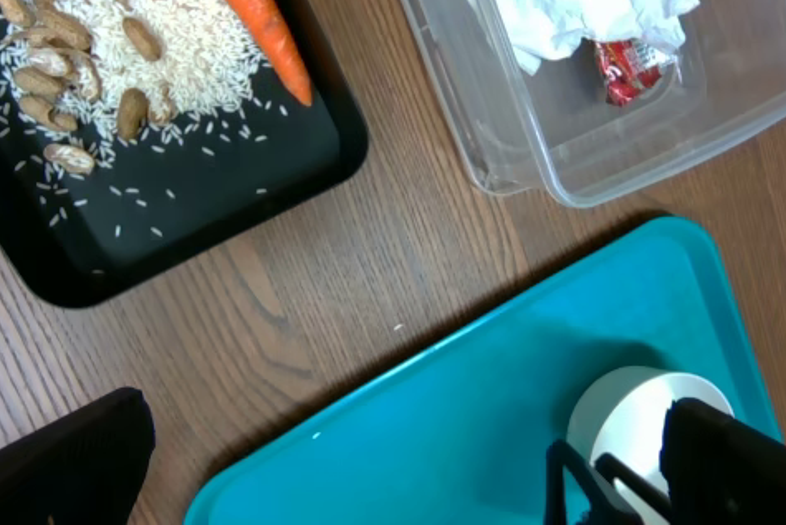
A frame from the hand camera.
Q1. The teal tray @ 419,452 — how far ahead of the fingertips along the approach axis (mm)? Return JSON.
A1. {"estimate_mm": 191}

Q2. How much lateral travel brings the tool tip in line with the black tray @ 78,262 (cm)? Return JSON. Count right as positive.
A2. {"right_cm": -18.5}

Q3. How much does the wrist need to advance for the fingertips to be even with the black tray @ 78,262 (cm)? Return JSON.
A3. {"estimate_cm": 18.9}

